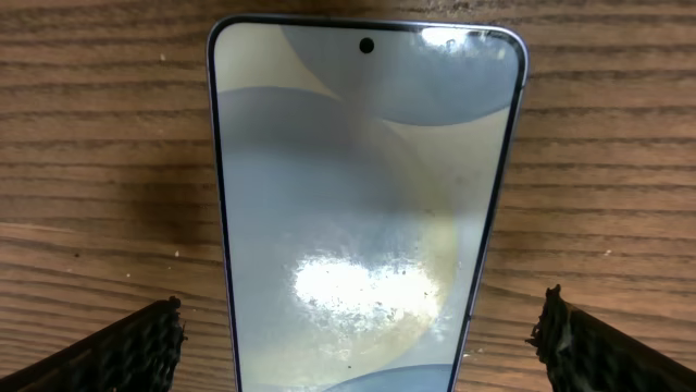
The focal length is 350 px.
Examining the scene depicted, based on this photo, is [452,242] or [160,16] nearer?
[160,16]

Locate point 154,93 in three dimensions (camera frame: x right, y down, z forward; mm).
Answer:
(-52, -28, 94)

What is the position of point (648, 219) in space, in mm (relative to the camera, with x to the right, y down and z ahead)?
(91, 7, 106)

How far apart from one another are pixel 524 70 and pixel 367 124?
0.138ft

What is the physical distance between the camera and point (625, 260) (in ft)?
0.364

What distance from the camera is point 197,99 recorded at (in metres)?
0.095

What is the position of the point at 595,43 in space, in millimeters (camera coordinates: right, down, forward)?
(62, -39, 88)

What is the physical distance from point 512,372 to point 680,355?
5.8 cm

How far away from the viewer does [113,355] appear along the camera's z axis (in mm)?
67

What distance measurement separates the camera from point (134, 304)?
0.394 ft

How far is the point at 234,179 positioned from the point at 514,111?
79mm

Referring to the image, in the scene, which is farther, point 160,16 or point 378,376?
point 378,376

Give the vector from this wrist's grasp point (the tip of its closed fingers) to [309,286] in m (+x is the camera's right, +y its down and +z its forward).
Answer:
(-0.012, -0.005, 0.019)

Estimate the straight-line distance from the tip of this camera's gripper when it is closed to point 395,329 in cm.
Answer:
3.2

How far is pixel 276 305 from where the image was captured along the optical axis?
0.118m

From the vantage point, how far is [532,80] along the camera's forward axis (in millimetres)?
91

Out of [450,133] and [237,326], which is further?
[237,326]

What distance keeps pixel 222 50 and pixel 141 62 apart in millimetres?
22

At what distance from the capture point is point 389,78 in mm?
91

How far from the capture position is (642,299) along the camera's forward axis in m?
0.116

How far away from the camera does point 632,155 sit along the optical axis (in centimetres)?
9.8

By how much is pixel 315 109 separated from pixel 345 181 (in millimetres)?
22

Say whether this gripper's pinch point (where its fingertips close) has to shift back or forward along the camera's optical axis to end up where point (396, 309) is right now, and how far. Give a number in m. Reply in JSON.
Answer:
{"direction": "forward", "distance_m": 0.021}

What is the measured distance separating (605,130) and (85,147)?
14.6cm

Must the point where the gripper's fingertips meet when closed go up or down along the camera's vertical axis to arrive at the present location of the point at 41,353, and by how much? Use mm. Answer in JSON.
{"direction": "down", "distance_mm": 24}
